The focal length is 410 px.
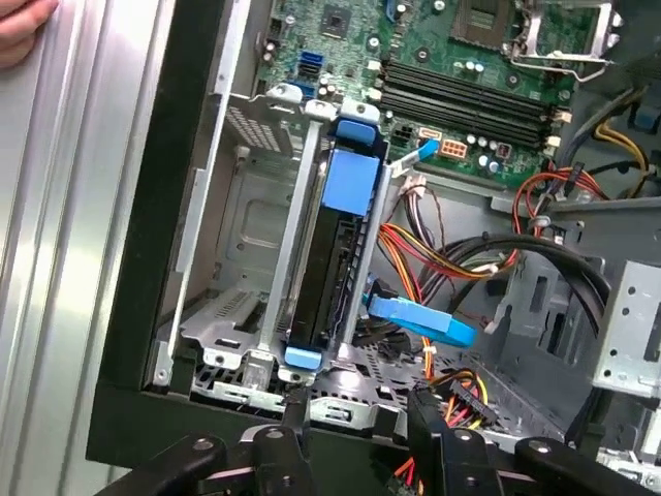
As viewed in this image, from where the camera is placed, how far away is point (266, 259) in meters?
0.351

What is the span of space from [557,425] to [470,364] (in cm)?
9.6

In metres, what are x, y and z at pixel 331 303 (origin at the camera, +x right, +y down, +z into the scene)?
(0.000, 0.024, 0.198)

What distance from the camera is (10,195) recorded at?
1.104ft

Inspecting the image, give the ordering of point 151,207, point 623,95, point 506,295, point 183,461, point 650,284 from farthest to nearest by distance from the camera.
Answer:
point 623,95
point 506,295
point 650,284
point 151,207
point 183,461

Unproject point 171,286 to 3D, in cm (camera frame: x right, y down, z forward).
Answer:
(-7.0, 1.5, 18.0)

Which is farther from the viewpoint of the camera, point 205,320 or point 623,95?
point 623,95

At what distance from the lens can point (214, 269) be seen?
34.0 centimetres

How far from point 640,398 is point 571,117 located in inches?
9.54

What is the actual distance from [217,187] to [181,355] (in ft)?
0.492

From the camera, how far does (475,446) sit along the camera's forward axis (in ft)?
0.327

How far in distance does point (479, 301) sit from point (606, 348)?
0.167 metres

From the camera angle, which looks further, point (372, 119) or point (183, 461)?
point (372, 119)

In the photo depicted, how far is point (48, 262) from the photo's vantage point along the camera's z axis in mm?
345

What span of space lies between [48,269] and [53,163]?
89 mm

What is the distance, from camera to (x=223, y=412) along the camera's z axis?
7.03 inches

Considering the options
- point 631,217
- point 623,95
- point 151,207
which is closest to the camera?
point 151,207

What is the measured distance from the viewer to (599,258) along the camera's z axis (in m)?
0.259

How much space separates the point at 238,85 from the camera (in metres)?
0.285

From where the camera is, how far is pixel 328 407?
0.186m

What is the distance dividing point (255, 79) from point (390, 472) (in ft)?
0.959

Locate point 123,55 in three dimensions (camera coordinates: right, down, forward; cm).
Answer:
(-17.3, -16.5, 33.7)

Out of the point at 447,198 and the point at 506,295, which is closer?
the point at 506,295
